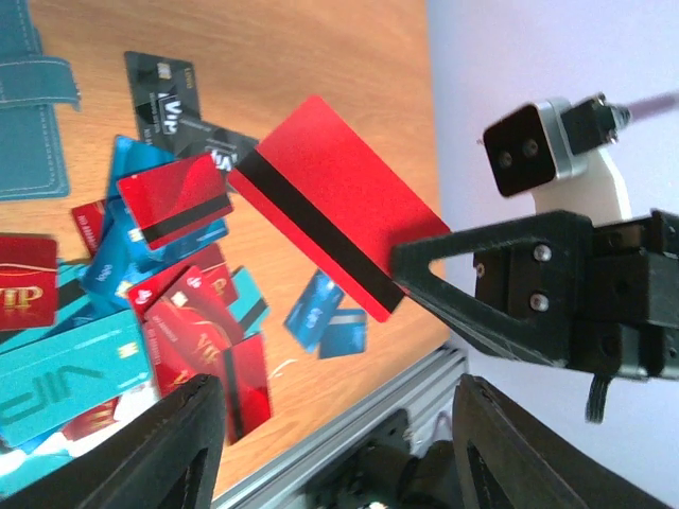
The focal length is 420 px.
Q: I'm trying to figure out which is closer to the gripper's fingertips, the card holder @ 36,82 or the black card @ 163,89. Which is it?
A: card holder
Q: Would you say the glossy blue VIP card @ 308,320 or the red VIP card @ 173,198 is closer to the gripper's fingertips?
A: red VIP card
